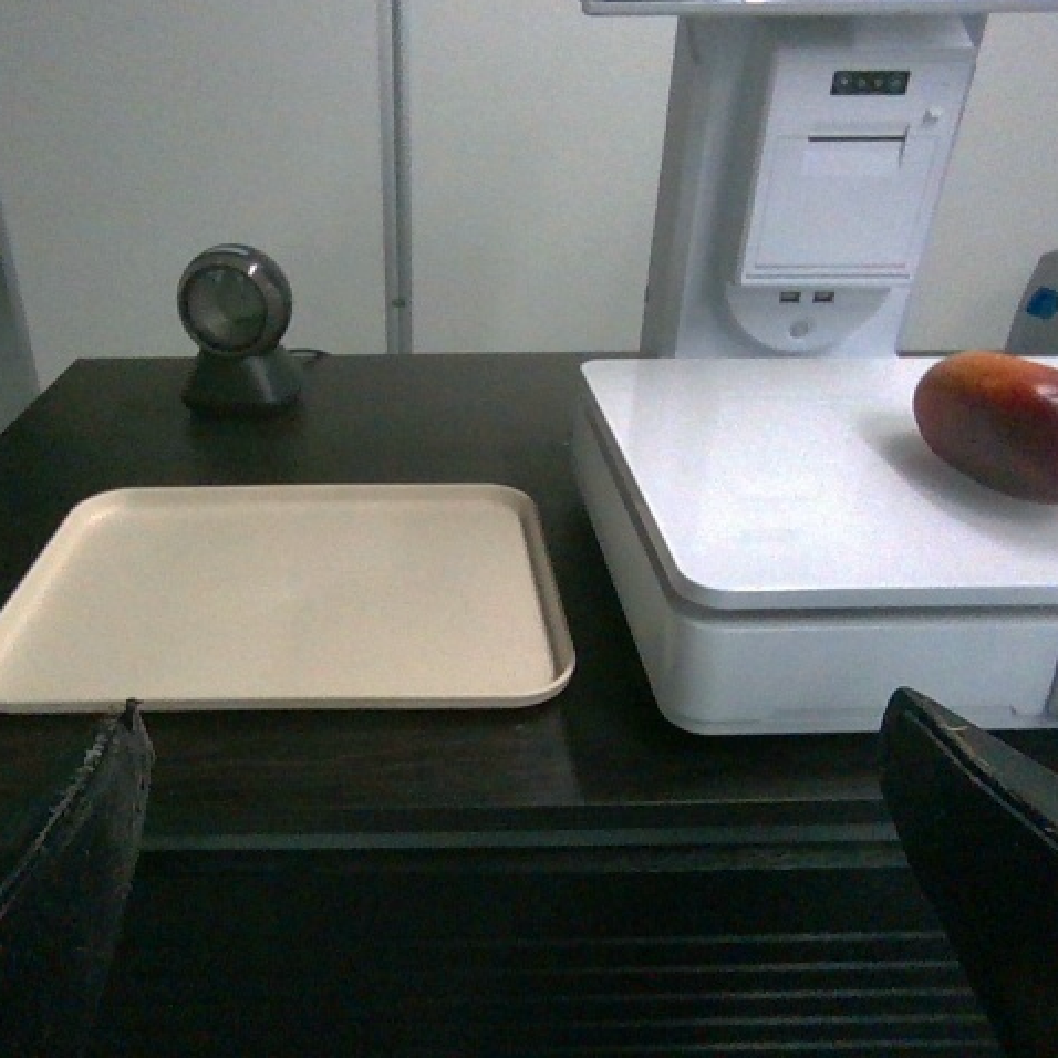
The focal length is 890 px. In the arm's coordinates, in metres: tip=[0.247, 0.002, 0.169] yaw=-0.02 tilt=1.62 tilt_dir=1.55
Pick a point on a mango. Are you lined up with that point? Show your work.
Mango: pixel (1019, 428)
Spot straight below the gripper: below the picture
Offset right in the picture ~ 0.249 m
Offset up in the picture ~ 0.285 m
Picture right, in the arm's axes = (cos(yaw), sin(yaw)) = (cos(-0.02), sin(-0.02)) = (1.000, -0.020)
Picture up, in the arm's axes = (-sin(yaw), cos(yaw)) = (0.020, 1.000)
Move = offset right * picture right + offset up * picture up = 0.249 * (1.000, -0.020) + 0.285 * (0.020, 1.000) = (0.255, 0.280) m
Goal = tip + move = (0.247, 0.002) + (0.255, 0.280) = (0.502, 0.282) m
Distance to move = sqrt(0.255**2 + 0.280**2) = 0.379 m
Lined up (within 0.02 m)? 0.379 >= 0.02, so no
